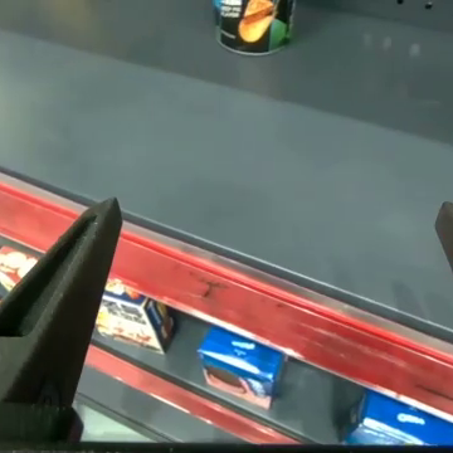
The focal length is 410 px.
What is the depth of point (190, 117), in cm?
32.7
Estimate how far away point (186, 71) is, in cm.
36.7
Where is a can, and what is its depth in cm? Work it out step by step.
Position in the image: (252, 20)
Edges: (217, 27), (291, 27)
Apparent size = 291 − 217 = 74 px
True size ≈ 7.0 cm
Depth = focal length × true size / apparent size = 410 × 7.0 / 74 = 38.8 cm
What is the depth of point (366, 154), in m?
0.303
